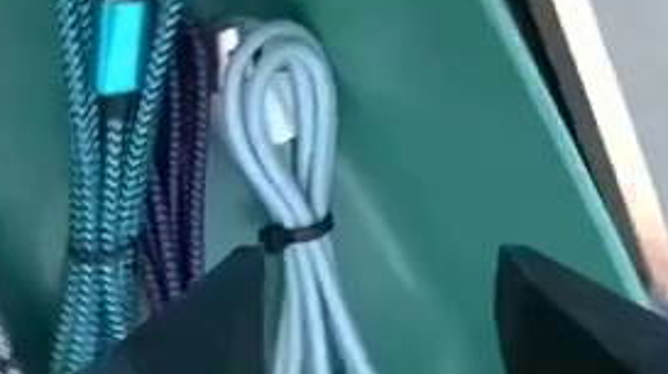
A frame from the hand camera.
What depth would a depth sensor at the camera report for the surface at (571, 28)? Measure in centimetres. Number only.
20.2

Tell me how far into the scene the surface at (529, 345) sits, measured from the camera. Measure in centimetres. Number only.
9.6

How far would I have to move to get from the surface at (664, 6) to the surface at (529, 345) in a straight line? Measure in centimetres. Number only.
126.1

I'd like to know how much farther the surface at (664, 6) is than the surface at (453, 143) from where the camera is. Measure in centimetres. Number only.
104.5

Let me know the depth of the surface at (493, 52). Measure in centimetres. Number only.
14.6

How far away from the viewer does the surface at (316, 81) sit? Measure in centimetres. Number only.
18.3

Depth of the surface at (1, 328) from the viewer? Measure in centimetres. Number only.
17.9

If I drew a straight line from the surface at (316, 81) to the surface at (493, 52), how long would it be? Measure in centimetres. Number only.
5.0

